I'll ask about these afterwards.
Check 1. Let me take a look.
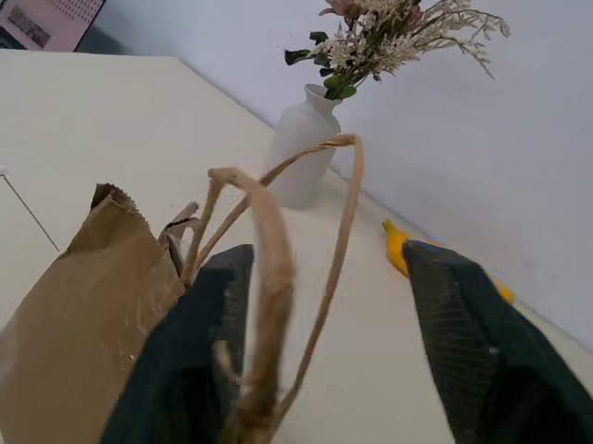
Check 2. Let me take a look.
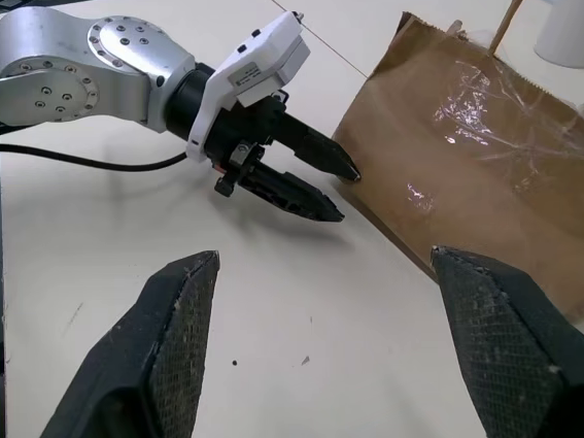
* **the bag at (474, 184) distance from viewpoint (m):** 0.261
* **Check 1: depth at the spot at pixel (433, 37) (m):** 0.325
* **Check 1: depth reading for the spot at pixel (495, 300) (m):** 0.069
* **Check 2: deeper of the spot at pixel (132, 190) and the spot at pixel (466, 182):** spot at pixel (132, 190)
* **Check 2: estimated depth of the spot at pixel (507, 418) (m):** 0.069
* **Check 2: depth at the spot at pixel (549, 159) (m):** 0.232
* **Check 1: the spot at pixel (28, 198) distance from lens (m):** 0.332
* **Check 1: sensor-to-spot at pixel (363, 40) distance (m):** 0.332
